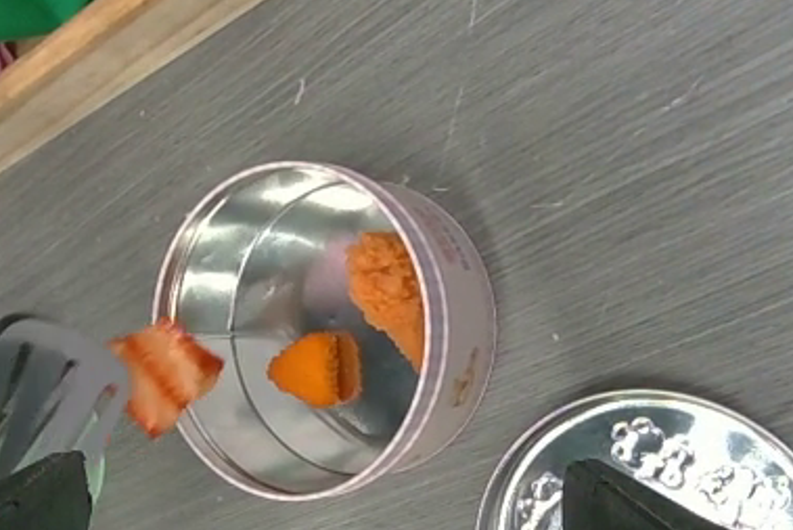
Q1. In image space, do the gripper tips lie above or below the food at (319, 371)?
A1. below

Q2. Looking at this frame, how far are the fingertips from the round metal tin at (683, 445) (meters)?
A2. 0.209

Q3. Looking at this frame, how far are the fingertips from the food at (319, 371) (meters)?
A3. 0.220

